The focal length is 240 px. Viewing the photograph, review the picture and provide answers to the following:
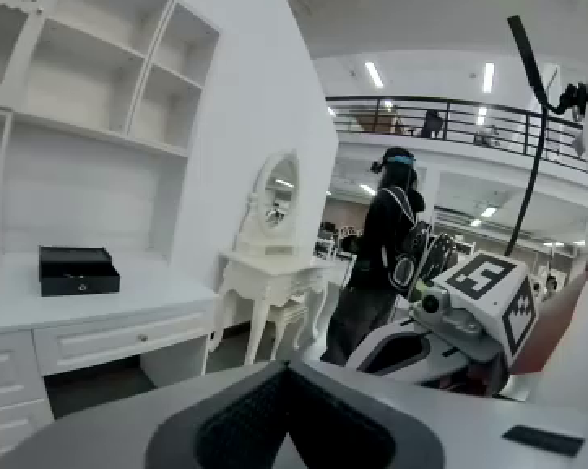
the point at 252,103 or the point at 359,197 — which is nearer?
the point at 252,103

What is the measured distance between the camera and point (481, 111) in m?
3.53

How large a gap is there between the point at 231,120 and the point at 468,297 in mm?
1528

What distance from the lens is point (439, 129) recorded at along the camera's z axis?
3.97 meters

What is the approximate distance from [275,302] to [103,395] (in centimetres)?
115.8

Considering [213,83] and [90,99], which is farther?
[213,83]

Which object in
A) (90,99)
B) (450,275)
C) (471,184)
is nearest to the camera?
(450,275)

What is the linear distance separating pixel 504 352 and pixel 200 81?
129.5 centimetres

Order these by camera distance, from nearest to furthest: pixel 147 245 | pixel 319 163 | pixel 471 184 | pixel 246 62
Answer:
pixel 147 245
pixel 246 62
pixel 319 163
pixel 471 184

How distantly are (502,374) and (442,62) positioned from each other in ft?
17.10

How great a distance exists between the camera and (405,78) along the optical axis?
160.63 inches

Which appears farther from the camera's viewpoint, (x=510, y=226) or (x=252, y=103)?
(x=510, y=226)

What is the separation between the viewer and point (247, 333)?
2.10 meters

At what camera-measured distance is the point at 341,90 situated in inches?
175.10

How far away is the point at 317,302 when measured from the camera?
6.894 feet

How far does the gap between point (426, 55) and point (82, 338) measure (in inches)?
208.89

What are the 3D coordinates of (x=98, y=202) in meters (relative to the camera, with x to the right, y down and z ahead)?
(-0.863, -0.150, 0.907)

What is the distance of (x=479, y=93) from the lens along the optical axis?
11.568 ft

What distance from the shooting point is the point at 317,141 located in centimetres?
230.8

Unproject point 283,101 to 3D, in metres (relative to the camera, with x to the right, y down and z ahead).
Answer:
(-0.077, -1.020, 1.746)

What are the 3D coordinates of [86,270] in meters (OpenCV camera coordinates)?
(-0.675, 0.113, 0.650)

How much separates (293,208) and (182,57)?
1.42 metres

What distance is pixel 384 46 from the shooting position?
3.30 m
